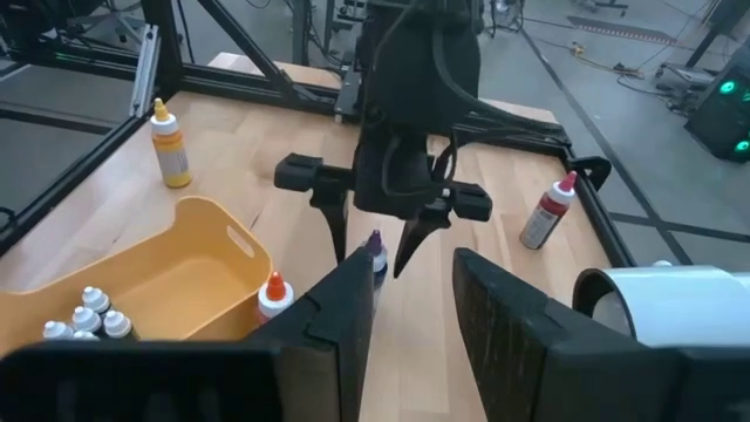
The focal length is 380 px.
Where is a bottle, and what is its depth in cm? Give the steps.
Position in the image: (553, 205)
Edges: (525, 245), (576, 172)
Apparent span = sqrt((576 - 525)^2 + (245 - 172)^2) = 89 px
Physical span: about 11.7 cm
Distance from the camera = focal length * physical span / apparent span = 380 * 11.7 / 89 = 50.0 cm
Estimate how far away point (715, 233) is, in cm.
205.8
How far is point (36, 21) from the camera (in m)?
0.651
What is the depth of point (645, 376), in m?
0.038
